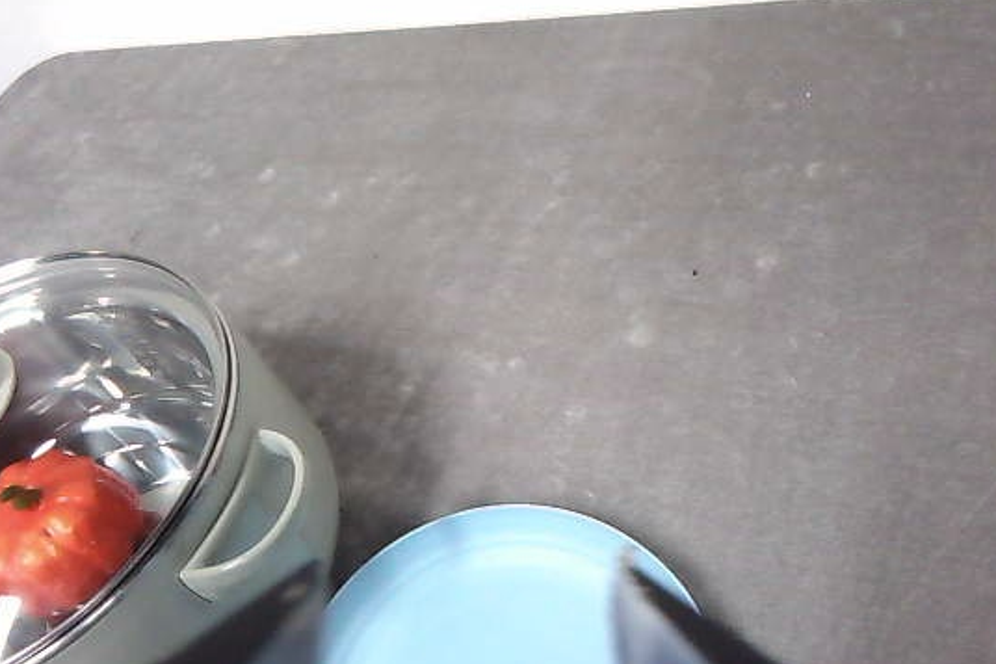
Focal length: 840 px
Operator: Relative to the lid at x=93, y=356, is a leftward gripper move in the camera view a move toward or away from it?
Robot: Toward.
Operator: Turning the photo upside down by flipping it top to bottom, on which side would the lid appear, left or right?
Robot: Left.
